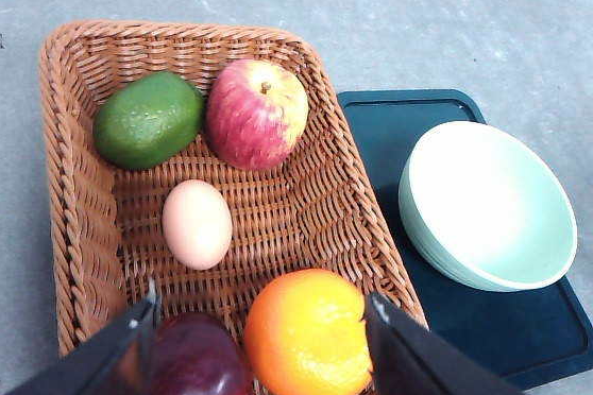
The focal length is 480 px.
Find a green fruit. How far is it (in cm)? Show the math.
Location: (149, 119)
Edges: (99, 151), (199, 91)
Size in pixels = √((199 - 99)² + (151 - 91)²) = 117 px
Real size ≈ 7.8 cm
Depth = focal length · real size / size in pixels = 480 · 7.8 / 117 = 32.0 cm
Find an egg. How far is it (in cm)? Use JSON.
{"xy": [197, 223], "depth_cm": 29.6}
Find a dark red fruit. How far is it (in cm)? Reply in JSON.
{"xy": [195, 378], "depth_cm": 23.1}
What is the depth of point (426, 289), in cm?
37.8
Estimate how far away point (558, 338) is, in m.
0.39
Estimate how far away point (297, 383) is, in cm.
25.5
